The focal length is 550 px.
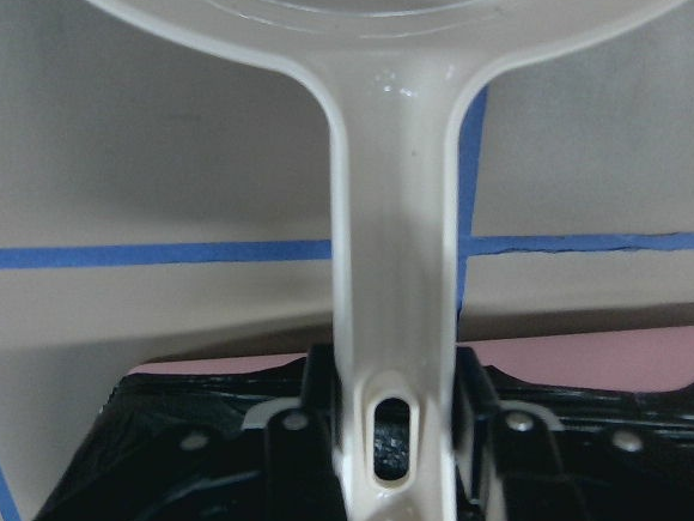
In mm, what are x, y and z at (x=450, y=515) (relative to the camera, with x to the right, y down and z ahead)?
(28, 68, 149)

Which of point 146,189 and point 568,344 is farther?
point 568,344

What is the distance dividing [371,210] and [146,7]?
0.074m

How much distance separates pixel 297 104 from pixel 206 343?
113 millimetres

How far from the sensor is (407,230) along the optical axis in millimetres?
142

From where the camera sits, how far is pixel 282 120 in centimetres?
21.3

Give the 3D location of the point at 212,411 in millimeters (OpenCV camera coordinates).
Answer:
(-53, 60, 221)

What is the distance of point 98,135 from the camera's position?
0.210 metres

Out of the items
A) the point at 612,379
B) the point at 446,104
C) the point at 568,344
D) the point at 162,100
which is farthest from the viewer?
the point at 568,344

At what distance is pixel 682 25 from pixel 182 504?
0.234 metres

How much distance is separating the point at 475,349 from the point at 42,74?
0.680 feet

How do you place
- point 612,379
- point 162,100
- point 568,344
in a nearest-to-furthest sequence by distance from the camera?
point 162,100 → point 612,379 → point 568,344

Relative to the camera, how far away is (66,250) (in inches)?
8.96

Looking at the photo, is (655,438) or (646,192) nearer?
(655,438)

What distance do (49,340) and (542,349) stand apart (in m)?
0.219

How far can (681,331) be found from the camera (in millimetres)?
258

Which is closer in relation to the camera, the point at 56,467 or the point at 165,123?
the point at 165,123

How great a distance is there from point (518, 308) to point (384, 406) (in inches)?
4.90

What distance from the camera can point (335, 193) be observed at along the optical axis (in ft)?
0.468

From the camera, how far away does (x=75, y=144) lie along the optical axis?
0.691 feet

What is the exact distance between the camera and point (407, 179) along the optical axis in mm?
141

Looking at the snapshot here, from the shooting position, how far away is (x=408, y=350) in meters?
0.147

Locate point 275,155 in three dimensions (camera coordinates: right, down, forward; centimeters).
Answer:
(-2.8, -4.2, 21.8)
